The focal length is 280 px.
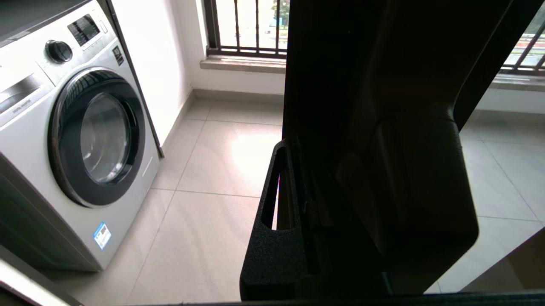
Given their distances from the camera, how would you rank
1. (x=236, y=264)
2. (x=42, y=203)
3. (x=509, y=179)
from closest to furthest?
(x=42, y=203) → (x=236, y=264) → (x=509, y=179)

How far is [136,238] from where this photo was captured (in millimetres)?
1174

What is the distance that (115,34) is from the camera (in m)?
1.05

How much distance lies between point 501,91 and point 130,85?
2208 millimetres

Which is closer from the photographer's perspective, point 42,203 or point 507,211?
point 42,203

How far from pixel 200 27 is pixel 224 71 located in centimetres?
30.3

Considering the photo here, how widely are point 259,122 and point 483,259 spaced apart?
4.440 ft

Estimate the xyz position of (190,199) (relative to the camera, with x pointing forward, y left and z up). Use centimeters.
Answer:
(134.3, 41.6, -22.6)

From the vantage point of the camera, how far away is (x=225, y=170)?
4.889 ft

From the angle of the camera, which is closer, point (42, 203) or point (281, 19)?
point (42, 203)

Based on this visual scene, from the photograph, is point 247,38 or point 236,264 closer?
point 236,264

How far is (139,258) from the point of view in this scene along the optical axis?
1.11 meters

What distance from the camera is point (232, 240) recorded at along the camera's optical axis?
1211 millimetres

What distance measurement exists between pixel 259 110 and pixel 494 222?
144.4 centimetres

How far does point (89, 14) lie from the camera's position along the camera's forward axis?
90.6 centimetres

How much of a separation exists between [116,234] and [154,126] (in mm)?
604

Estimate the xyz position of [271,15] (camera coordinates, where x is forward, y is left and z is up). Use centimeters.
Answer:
(174.7, 2.2, 88.9)

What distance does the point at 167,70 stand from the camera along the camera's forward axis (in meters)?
1.60

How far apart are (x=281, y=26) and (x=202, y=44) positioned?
1.732 ft

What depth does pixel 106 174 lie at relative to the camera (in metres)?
1.01

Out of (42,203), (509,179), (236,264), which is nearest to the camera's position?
(42,203)

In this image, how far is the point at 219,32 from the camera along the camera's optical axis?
1851 mm

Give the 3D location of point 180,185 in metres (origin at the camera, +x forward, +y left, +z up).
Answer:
(1.397, 0.485, -0.167)
